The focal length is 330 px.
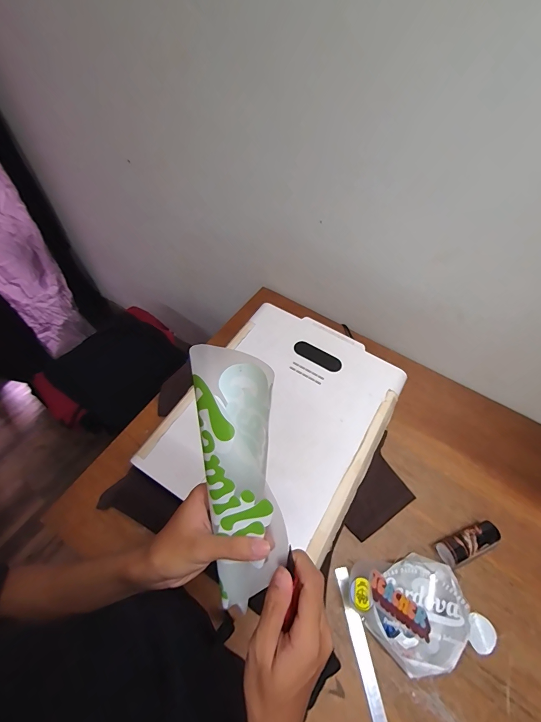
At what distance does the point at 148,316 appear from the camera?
1343mm

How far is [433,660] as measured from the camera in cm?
61.6

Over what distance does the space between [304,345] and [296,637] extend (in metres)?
0.611

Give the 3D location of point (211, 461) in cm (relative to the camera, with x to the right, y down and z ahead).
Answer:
(-5.2, 8.9, 29.1)

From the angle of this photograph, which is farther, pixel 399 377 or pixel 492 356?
pixel 492 356

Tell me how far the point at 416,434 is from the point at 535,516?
304mm

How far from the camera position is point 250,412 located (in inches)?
12.23

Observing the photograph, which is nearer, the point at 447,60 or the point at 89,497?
the point at 447,60

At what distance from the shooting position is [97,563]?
0.335m

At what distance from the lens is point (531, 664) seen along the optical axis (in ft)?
2.090

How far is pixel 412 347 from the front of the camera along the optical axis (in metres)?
1.039

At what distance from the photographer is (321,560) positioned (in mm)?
583

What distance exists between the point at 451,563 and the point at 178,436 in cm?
63.7

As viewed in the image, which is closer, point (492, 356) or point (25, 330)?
point (492, 356)

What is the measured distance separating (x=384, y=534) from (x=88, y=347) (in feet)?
3.692

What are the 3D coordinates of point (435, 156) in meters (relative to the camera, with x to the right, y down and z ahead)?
(0.361, -0.445, 0.732)

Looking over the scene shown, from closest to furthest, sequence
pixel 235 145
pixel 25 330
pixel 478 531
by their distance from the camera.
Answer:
pixel 478 531 → pixel 235 145 → pixel 25 330

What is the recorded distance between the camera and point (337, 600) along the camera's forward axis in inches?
26.39

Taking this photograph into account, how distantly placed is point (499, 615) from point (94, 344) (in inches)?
53.72

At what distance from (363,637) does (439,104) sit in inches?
41.02

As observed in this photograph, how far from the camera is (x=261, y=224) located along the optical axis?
173.5 centimetres

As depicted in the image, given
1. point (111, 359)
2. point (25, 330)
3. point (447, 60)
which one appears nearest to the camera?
point (447, 60)

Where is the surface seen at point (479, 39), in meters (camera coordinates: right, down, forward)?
(0.352, -0.541, 0.569)
